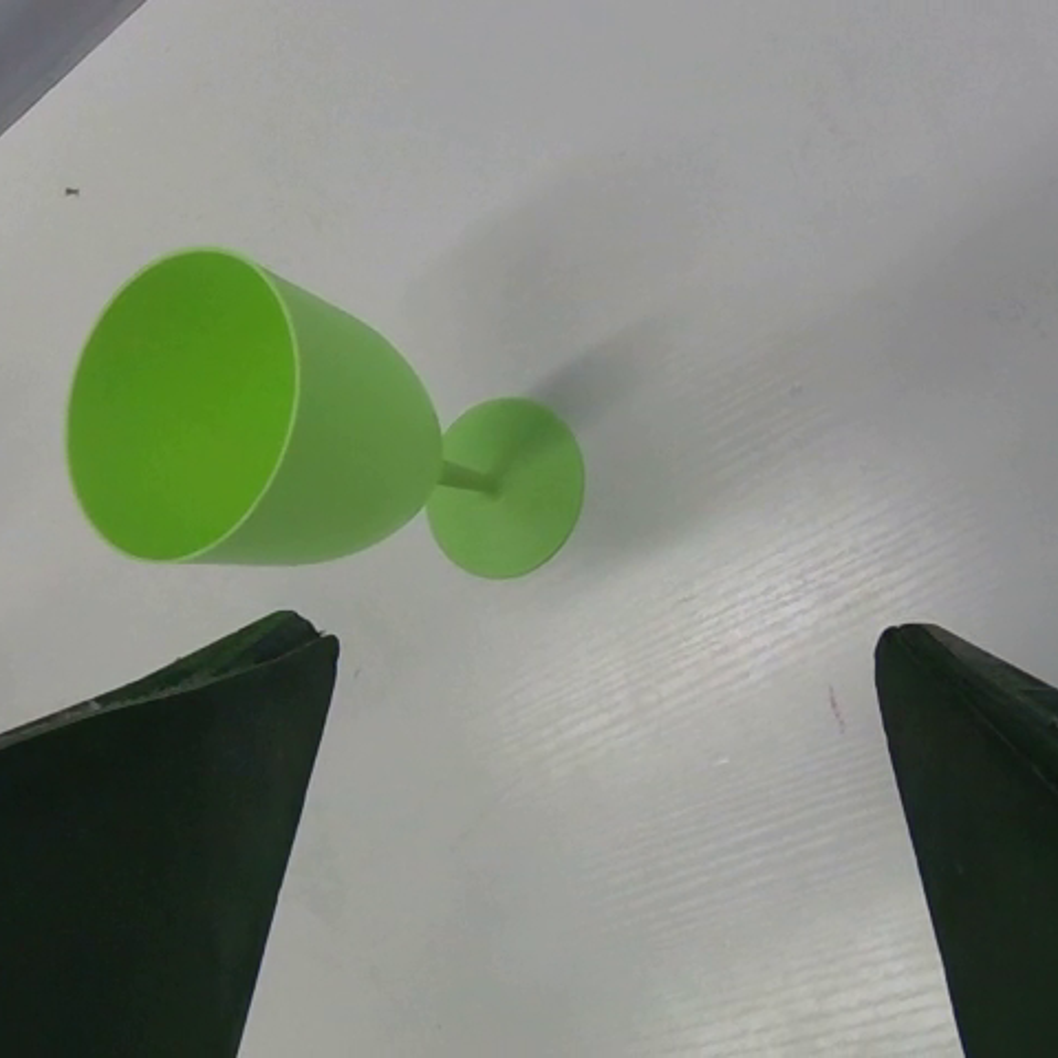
Let's figure out how wide the green cup is. Tell me briefly. The green cup: about 7.0 centimetres.
